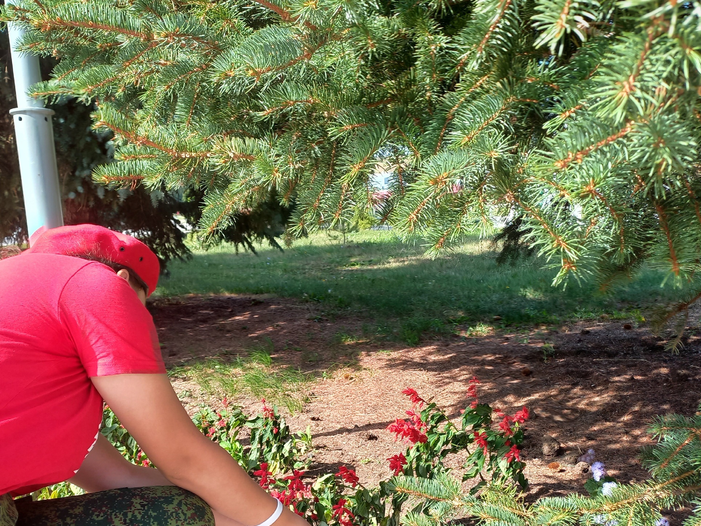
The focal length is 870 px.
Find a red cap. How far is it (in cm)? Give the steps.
Position in the image: (100, 248)
Opposite edges: (33, 233), (159, 266)
Apparent size = √((159 - 33)² + (266 - 233)²) = 130 px
Real size ≈ 22.4 cm
Depth = focal length × real size / apparent size = 870 × 22.4 / 130 = 149.9 cm
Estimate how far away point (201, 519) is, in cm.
158.2
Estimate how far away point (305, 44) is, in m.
1.583
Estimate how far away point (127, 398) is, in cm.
134.7
